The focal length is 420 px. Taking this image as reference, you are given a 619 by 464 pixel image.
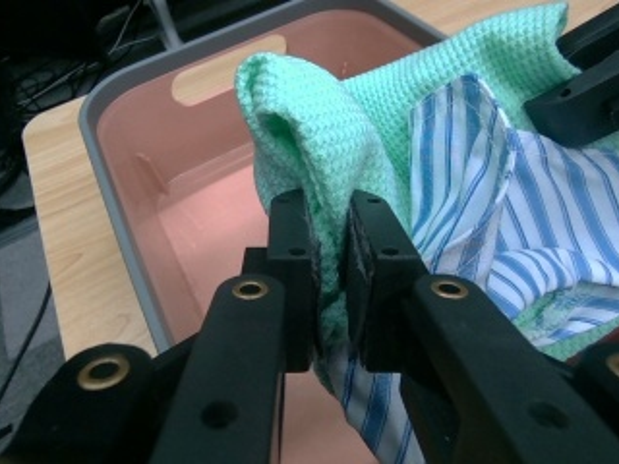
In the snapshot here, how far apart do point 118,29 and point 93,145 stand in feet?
5.91

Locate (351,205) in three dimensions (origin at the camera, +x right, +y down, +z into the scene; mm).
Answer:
(10, -6, 102)

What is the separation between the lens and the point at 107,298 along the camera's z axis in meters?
0.25

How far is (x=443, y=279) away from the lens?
7.7 cm

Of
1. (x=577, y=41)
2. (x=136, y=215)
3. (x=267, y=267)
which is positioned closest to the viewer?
(x=267, y=267)

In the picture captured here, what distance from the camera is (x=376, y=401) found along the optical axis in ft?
0.31

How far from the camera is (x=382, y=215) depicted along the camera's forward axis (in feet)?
0.31

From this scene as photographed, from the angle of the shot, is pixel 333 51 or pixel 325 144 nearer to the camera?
pixel 325 144

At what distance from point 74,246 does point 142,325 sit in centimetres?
8.6

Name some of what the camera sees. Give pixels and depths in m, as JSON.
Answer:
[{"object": "striped cloth", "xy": [544, 213], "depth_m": 0.131}, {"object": "green cloth", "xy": [312, 144], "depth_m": 0.095}]

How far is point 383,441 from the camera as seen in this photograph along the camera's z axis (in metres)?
0.09

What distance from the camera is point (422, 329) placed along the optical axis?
7.0cm

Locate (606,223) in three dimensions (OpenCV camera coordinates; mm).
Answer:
(93, -3, 133)

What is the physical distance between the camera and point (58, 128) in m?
0.35

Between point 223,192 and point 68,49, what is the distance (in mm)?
1576

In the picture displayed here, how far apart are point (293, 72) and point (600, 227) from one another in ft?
0.35

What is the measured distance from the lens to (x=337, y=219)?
100 millimetres

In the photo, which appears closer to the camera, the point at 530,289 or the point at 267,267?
the point at 267,267
